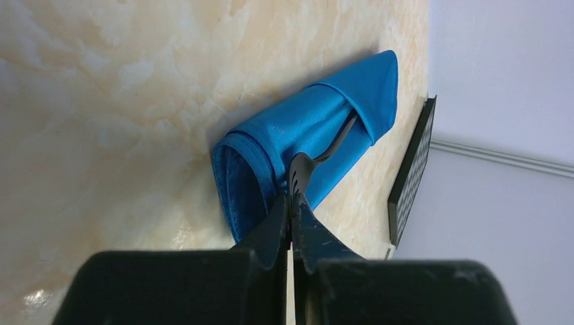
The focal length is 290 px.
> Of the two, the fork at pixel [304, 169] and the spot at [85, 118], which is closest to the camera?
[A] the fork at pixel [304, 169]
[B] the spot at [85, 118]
[B] the spot at [85, 118]
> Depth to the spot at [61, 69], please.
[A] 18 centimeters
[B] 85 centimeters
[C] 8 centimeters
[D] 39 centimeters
[C] 8 centimeters
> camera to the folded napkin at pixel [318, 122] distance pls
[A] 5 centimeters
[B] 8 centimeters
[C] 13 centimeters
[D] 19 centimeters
[D] 19 centimeters
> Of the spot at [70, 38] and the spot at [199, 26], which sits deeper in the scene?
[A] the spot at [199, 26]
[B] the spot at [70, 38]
[A] the spot at [199, 26]
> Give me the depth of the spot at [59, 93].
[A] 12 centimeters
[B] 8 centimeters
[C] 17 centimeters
[B] 8 centimeters
